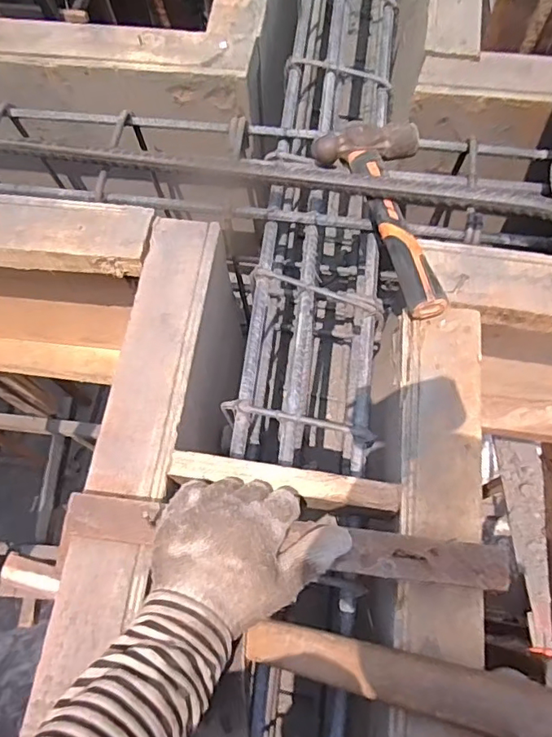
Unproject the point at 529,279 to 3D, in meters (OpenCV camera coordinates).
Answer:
(0.248, -0.087, 0.526)

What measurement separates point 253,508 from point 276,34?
2.330 ft

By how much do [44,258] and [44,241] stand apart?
0.068 ft

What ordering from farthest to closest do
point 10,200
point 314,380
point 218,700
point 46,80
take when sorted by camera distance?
point 314,380 → point 46,80 → point 10,200 → point 218,700

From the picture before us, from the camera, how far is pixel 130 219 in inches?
22.58

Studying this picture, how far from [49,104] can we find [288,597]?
67.0cm

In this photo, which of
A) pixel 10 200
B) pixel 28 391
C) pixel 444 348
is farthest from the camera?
pixel 28 391

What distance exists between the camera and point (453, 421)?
0.483 meters

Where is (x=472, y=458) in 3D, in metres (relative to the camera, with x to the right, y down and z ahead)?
(0.172, 0.079, 0.471)

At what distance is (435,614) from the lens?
426 mm

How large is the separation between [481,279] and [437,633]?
323 mm

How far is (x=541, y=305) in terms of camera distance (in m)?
0.514

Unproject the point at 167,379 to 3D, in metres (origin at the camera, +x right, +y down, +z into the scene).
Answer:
(-0.101, 0.010, 0.500)

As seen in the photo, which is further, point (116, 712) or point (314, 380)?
point (314, 380)

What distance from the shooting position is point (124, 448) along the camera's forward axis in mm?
477

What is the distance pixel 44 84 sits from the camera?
2.218ft

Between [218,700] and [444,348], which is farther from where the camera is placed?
[444,348]

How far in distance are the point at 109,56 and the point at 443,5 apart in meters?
0.414

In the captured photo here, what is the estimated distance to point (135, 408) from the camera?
1.603 ft

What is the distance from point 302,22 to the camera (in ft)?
2.397

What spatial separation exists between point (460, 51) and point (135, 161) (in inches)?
15.82

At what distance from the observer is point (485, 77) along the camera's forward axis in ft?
2.054

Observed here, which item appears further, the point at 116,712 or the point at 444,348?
the point at 444,348
